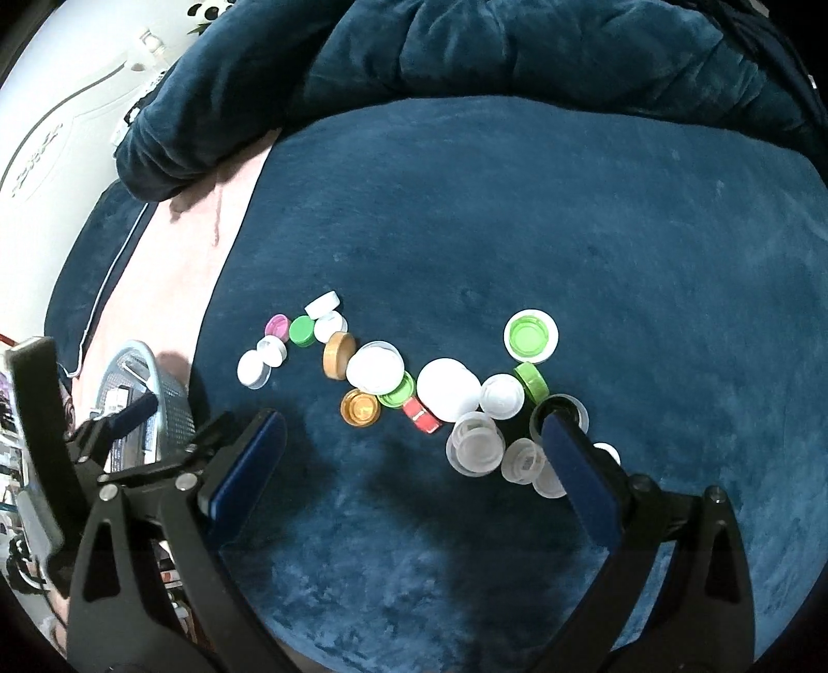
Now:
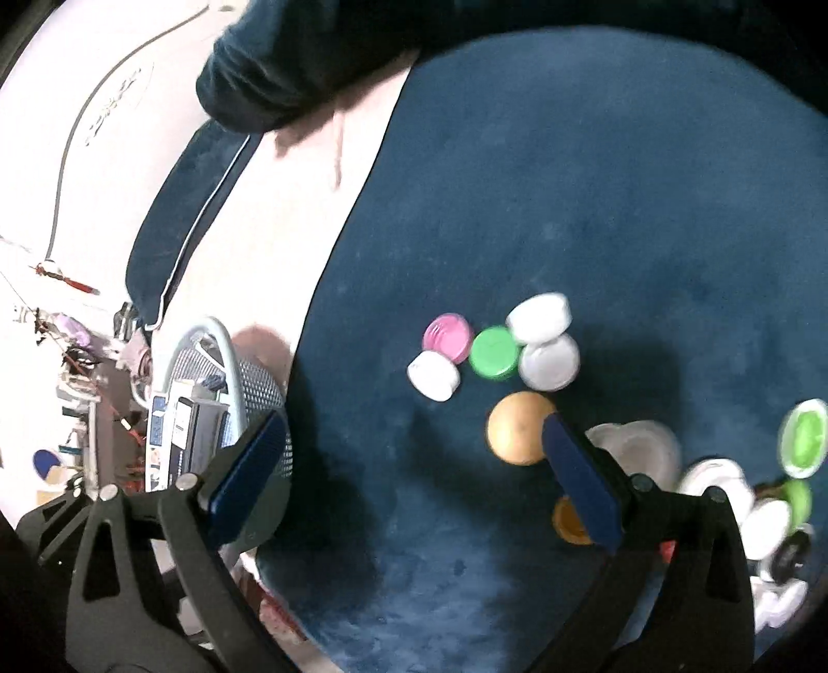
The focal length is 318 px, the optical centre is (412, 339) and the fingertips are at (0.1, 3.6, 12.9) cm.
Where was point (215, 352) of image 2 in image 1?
[140, 371]
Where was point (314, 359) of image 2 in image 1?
[205, 367]
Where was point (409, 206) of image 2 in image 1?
[261, 255]
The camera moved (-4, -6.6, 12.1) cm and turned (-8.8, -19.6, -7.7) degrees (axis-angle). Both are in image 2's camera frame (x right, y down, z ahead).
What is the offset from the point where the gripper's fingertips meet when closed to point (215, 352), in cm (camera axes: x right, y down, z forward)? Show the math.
Match in image 1: (140, 371)
Lens distortion: too large to triangulate
Depth by eye ~ 26.4 cm
Right of the camera ~ -19.1 cm
Down from the camera ~ 1.3 cm
From the fingertips = (right, down, depth) - fingertips = (-19.1, 1.3, 26.4) - (0.1, 3.6, 12.9) = (-19.2, -2.3, 13.5) cm
Would the fingertips close on that exact spot? no
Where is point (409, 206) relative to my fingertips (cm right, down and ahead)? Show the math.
Match in image 1: (261, 255)
Lens distortion: too large to triangulate
Depth by eye ~ 24.1 cm
Right of the camera ~ -0.3 cm
Down from the camera ~ -10.7 cm
From the fingertips = (right, down, depth) - fingertips = (-0.3, -10.7, 24.1) - (0.1, 3.6, 12.9) = (-0.4, -14.3, 11.2) cm
Would the fingertips close on that exact spot? no
